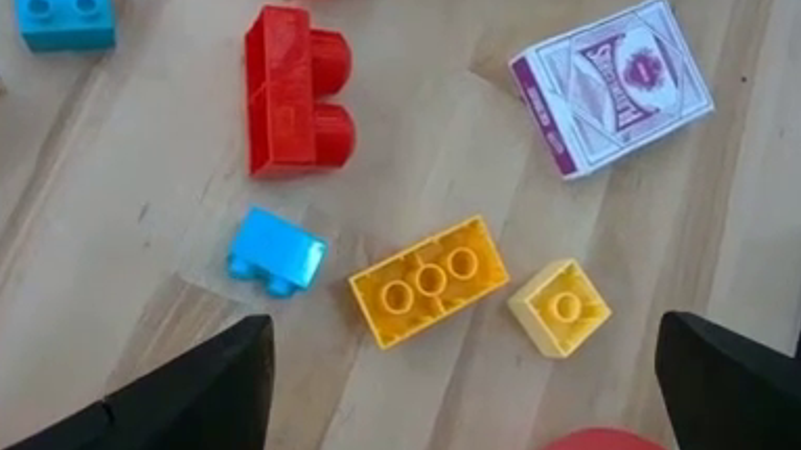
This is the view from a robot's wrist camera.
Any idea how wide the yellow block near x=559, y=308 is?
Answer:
The span of the yellow block near x=559, y=308 from edge to edge is 0.037 m.
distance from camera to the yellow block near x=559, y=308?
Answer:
The distance between the lens and the yellow block near x=559, y=308 is 0.308 m.
